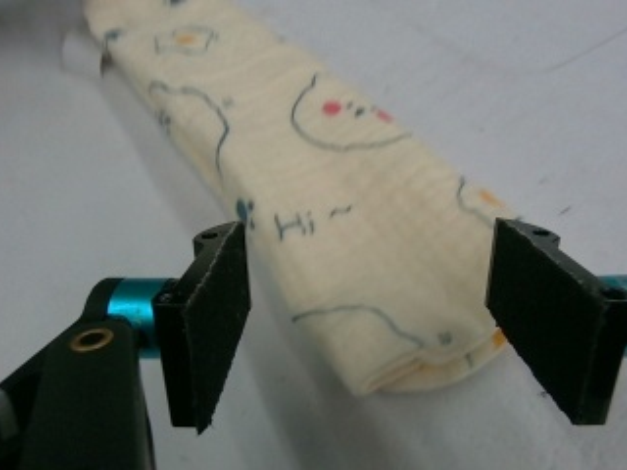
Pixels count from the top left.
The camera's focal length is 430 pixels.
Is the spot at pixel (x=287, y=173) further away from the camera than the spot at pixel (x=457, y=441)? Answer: Yes
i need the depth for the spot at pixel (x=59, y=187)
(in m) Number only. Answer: 0.200
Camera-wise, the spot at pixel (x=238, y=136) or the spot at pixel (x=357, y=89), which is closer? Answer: spot at pixel (x=238, y=136)
